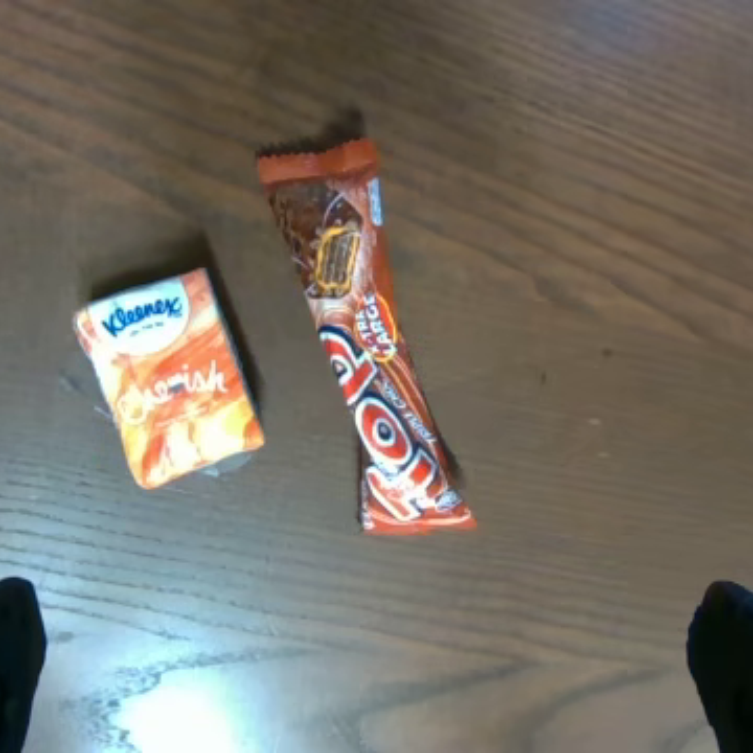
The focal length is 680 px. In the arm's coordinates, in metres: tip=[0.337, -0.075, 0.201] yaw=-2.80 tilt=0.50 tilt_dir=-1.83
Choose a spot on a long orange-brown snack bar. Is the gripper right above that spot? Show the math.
Long orange-brown snack bar: at (321, 185)
Going straight down, the gripper lands at: (227, 444)
Offset right in the picture ≈ 0.039 m
Offset up in the picture ≈ 0.104 m
Picture right, in the arm's axes = (cos(yaw), sin(yaw)) = (cos(-2.80), sin(-2.80)) = (-0.942, -0.335)
Picture up, in the arm's axes = (-sin(yaw), cos(yaw)) = (0.335, -0.942)
Move = offset right * picture right + offset up * picture up = 0.039 * (-0.942, -0.335) + 0.104 * (0.335, -0.942) = (-0.002, -0.111) m
New position = tip + move = (0.337, -0.075) + (-0.002, -0.111) = (0.335, -0.186) m
Length of the move = sqrt((-0.002)^2 + (-0.111)^2) = 0.111 m
Lined up (within 0.02 m)? 0.111 >= 0.02, so no
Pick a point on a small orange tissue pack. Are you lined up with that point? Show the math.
Small orange tissue pack: at (153, 333)
Going straight down, the gripper lands at: (227, 444)
Offset right in the picture ≈ -0.027 m
Offset up in the picture ≈ 0.043 m
Picture right, in the arm's axes = (cos(yaw), sin(yaw)) = (cos(-2.80), sin(-2.80)) = (-0.942, -0.335)
Picture up, in the arm's axes = (-sin(yaw), cos(yaw)) = (0.335, -0.942)
Move = offset right * picture right + offset up * picture up = -0.027 * (-0.942, -0.335) + 0.043 * (0.335, -0.942) = (0.040, -0.031) m
New position = tip + move = (0.337, -0.075) + (0.040, -0.031) = (0.377, -0.106) m
Length of the move = sqrt(0.040^2 + (-0.031)^2) = 0.051 m
Lined up (within 0.02 m)? 0.051 >= 0.02, so no
